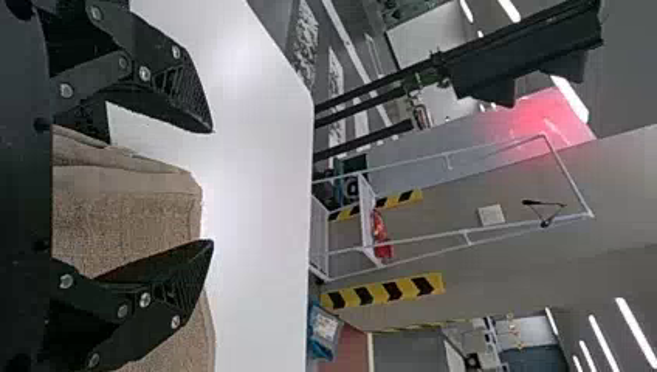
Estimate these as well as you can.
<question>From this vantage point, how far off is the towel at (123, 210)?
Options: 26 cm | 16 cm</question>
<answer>26 cm</answer>
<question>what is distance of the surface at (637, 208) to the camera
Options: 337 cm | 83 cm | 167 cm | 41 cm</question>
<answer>167 cm</answer>
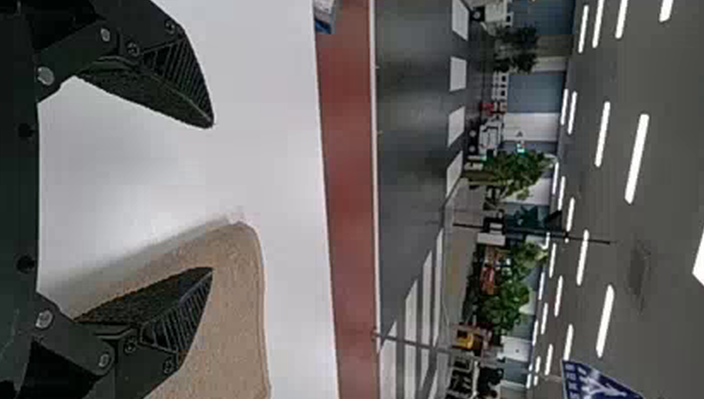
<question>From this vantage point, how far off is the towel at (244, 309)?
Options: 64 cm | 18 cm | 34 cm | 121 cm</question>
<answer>34 cm</answer>
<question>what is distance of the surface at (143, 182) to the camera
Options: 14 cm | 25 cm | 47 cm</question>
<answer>25 cm</answer>
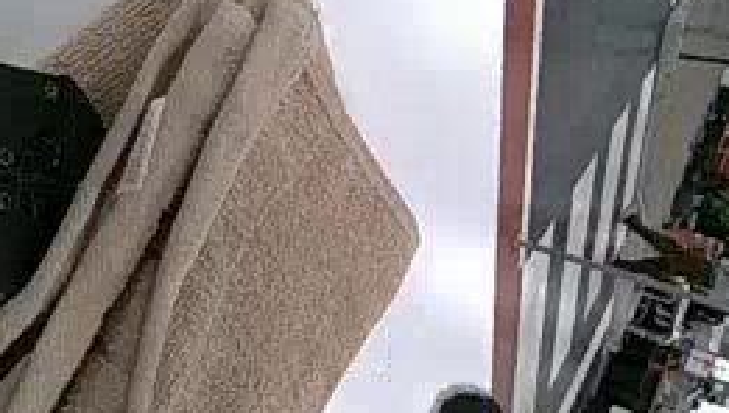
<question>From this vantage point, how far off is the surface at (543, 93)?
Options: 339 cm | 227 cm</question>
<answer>339 cm</answer>
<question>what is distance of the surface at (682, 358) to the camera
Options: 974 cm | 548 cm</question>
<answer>974 cm</answer>
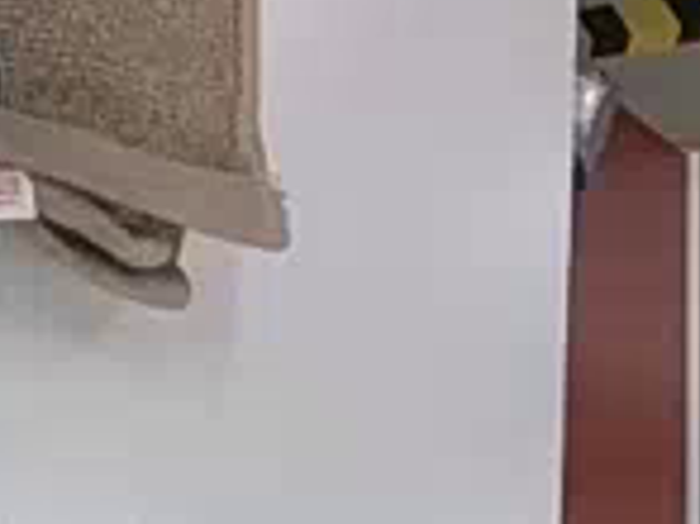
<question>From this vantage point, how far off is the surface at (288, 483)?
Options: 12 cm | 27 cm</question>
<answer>27 cm</answer>
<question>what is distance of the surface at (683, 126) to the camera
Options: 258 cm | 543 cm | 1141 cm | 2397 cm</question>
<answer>258 cm</answer>
